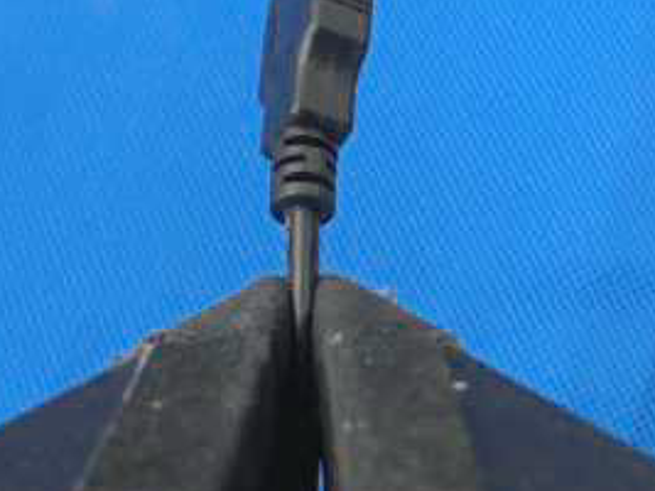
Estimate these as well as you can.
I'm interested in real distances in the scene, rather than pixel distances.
point-to-point distance the spot at (x=143, y=268)–the spot at (x=616, y=212): 76 mm.
point-to-point distance the spot at (x=236, y=403)–the spot at (x=577, y=74): 165 mm.
point-to-point distance the spot at (x=234, y=173)–the spot at (x=577, y=251): 56 mm.
distance camera to the spot at (x=234, y=173): 259 mm.
the spot at (x=577, y=251) camera distance: 253 mm.
the spot at (x=616, y=212) range from camera: 256 mm.
the spot at (x=577, y=74) camera range: 268 mm.
